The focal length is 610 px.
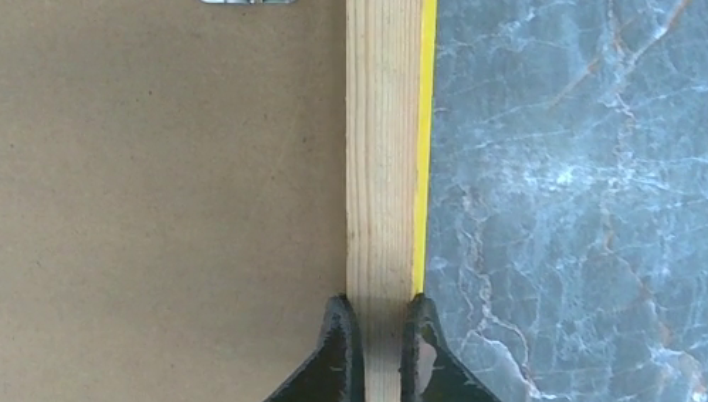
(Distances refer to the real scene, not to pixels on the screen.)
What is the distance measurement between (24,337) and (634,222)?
0.22m

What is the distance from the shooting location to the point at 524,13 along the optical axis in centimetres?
18.6

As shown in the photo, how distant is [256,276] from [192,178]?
3.8cm

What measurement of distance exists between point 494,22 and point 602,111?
4.5cm

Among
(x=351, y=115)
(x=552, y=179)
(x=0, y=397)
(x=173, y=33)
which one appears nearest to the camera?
(x=351, y=115)

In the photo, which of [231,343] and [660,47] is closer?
[660,47]

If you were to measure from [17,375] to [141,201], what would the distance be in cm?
8.8

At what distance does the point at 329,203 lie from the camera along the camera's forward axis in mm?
194

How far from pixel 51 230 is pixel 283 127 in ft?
0.28

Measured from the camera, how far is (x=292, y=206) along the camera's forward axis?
0.641ft

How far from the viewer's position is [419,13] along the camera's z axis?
118 millimetres

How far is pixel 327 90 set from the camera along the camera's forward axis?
0.18 meters

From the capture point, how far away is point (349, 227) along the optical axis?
134 mm

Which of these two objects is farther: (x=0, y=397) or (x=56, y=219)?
(x=0, y=397)

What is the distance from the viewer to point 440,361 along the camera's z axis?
99 millimetres

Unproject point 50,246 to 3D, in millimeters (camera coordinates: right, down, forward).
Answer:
(-99, 15, 207)

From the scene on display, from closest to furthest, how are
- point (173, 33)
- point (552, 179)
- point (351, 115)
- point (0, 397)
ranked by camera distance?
point (351, 115), point (173, 33), point (552, 179), point (0, 397)

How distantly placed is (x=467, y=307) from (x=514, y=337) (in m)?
0.02

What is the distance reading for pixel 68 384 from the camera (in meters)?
0.23

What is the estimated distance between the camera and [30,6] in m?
0.18

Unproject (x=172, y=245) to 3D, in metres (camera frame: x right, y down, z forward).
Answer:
(-0.059, 0.015, 0.204)

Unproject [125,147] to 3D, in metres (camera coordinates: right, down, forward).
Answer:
(-0.069, -0.016, 0.193)
